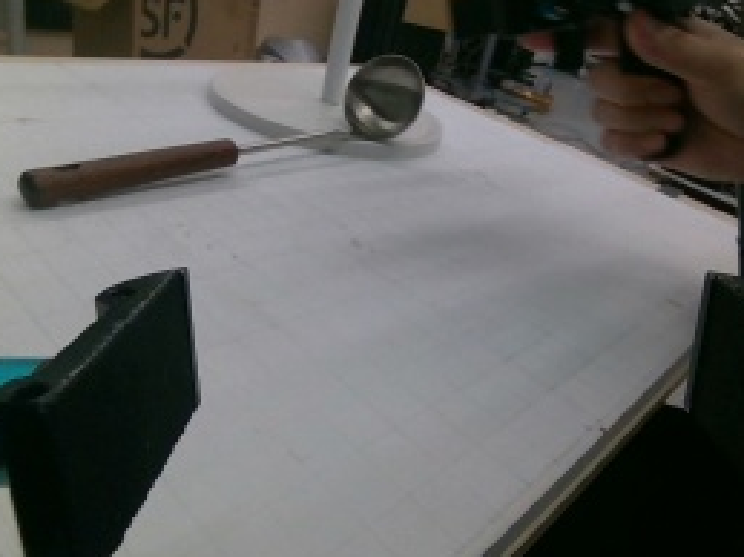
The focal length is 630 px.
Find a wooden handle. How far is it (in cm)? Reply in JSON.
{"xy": [67, 182], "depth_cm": 30.9}
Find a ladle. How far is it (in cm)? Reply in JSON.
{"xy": [383, 93], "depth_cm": 49.6}
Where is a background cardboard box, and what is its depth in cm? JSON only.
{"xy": [150, 12], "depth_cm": 174.5}
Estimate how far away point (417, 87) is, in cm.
48.2
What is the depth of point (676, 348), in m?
0.331
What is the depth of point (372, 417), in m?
0.231
